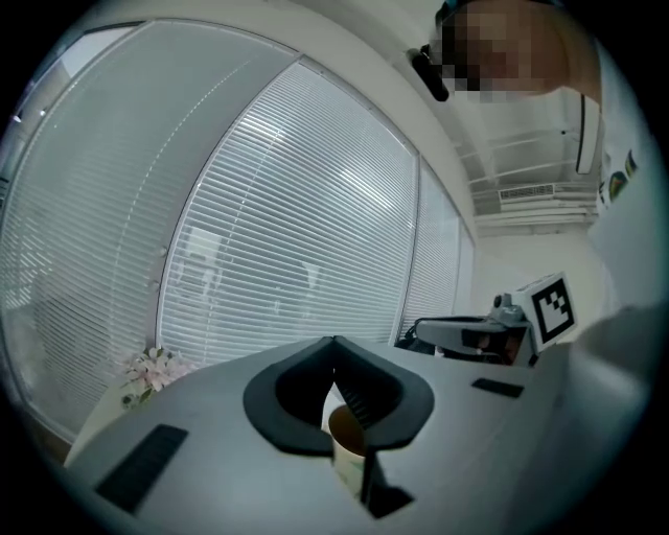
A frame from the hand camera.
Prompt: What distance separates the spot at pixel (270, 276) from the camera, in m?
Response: 0.487 m.

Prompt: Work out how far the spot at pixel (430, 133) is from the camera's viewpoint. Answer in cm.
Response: 125.7 cm.

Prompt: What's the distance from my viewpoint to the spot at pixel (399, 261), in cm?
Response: 86.7 cm.

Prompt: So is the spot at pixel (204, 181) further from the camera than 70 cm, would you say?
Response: No.

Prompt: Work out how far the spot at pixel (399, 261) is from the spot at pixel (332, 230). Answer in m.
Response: 0.474 m.

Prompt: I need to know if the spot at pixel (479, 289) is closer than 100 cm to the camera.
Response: No.

